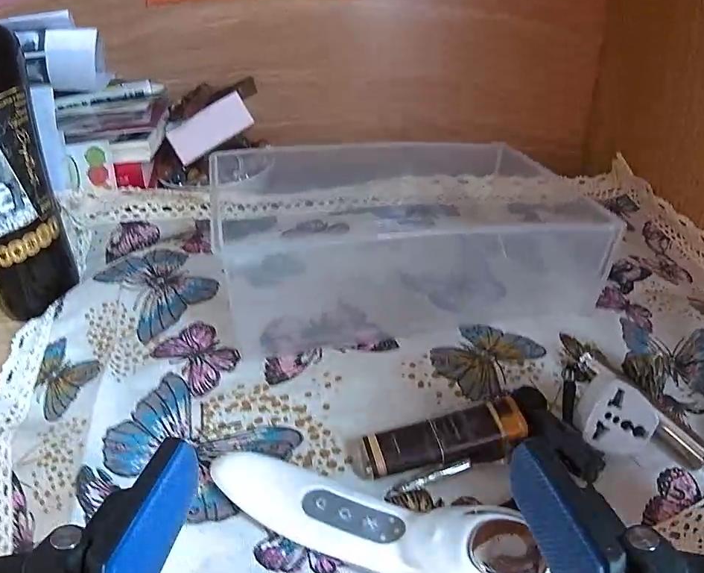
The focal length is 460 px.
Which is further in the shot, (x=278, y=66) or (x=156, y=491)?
(x=278, y=66)

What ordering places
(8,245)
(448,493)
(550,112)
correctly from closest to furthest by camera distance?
(448,493) → (8,245) → (550,112)

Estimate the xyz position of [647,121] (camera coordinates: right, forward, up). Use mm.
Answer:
(335, 421, 195)

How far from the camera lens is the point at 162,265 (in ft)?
1.031

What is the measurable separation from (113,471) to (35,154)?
0.214 meters

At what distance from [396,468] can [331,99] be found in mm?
377

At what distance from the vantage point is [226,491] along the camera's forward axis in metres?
0.172

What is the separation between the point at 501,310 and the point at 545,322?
0.038m

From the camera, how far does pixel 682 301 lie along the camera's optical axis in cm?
31.2

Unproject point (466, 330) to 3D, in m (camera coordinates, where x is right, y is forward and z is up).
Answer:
(0.072, 0.281, -0.027)

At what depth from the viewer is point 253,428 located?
0.212m

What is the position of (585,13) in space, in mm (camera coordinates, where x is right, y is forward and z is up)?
(282, 435, 341)

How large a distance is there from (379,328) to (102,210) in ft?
0.789

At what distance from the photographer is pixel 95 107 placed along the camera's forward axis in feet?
0.936

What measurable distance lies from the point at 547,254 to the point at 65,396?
29.4 cm

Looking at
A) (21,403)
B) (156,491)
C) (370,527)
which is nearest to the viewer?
(156,491)

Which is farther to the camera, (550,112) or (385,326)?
(550,112)

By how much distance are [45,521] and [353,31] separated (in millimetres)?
464

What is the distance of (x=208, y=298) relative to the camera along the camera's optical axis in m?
0.289

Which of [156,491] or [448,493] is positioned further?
[448,493]

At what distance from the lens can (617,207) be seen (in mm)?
459

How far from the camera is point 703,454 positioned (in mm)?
184

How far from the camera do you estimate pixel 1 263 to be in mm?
246
